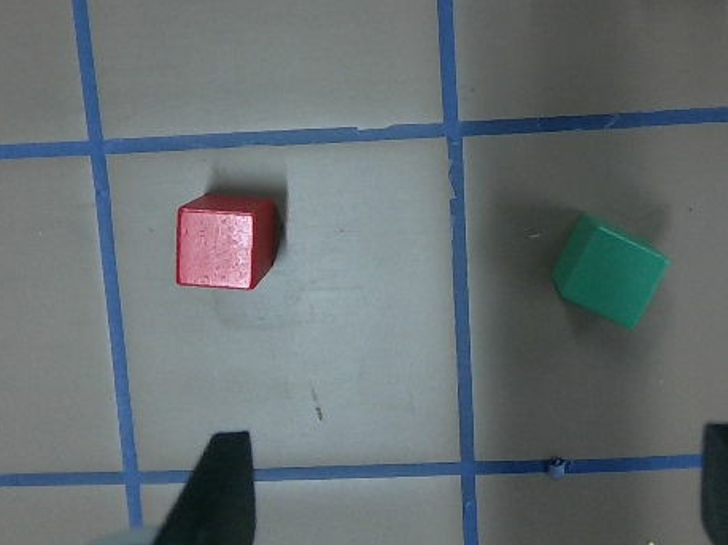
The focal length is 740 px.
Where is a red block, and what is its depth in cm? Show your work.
Location: (224, 231)
Endpoints: (176, 238), (276, 244)
Size in pixels = √((276 − 176)² + (244 − 238)²) = 100 px
True size ≈ 6.6 cm
Distance = focal length × true size ÷ size in pixels = 740 × 6.6 ÷ 100 = 48.8 cm
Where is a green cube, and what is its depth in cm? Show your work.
Location: (609, 272)
Endpoints: (564, 250), (653, 295)
Size in pixels = √((653 − 564)² + (295 − 250)²) = 100 px
True size ≈ 6.0 cm
Distance = focal length × true size ÷ size in pixels = 740 × 6.0 ÷ 100 = 44.4 cm
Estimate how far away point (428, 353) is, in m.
0.519
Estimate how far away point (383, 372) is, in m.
0.523
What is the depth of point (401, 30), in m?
0.476
